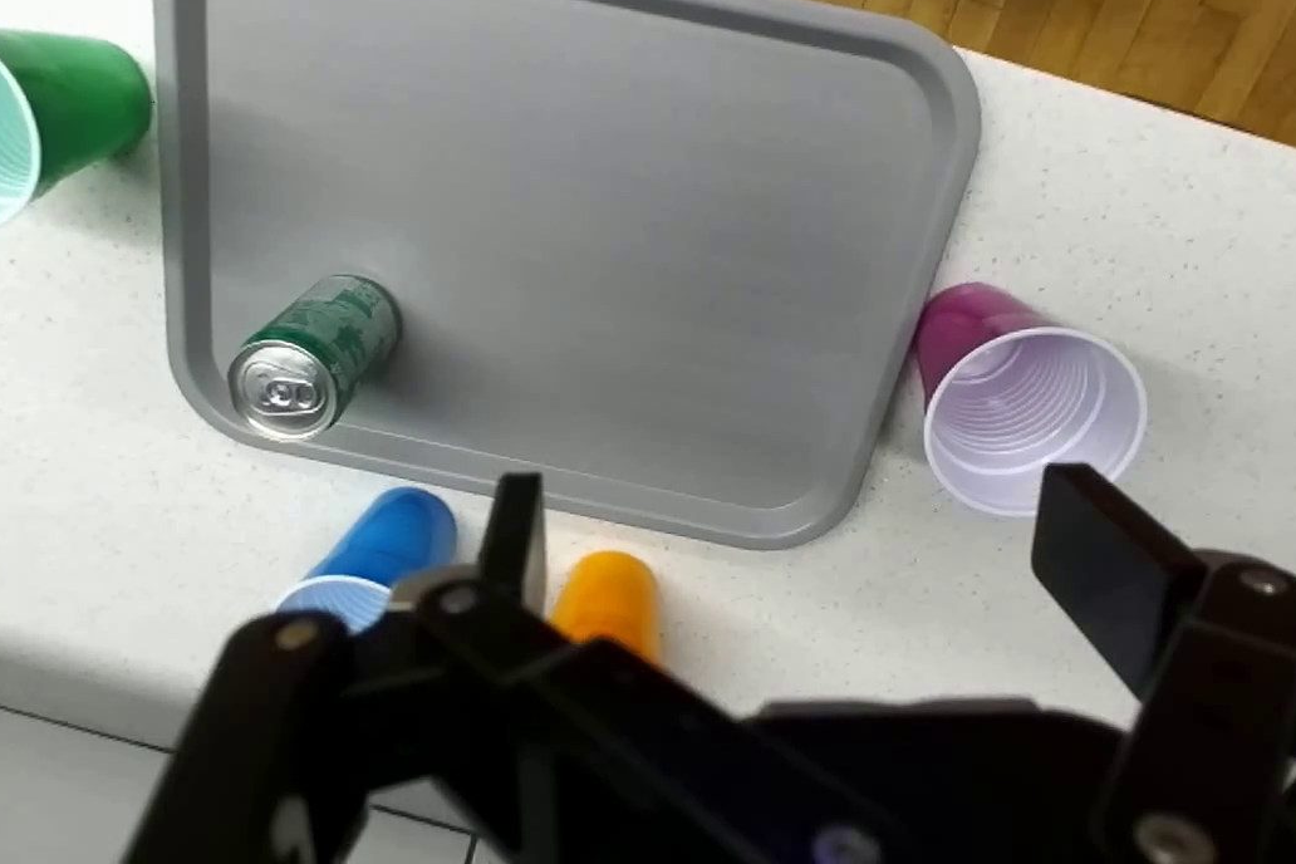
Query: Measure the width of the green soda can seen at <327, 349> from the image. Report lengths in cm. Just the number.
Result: 5.2
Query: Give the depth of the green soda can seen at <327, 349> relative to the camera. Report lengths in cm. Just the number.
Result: 43.9
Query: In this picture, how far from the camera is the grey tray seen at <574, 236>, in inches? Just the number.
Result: 19.7
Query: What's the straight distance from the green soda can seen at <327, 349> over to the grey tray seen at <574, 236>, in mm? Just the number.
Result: 146
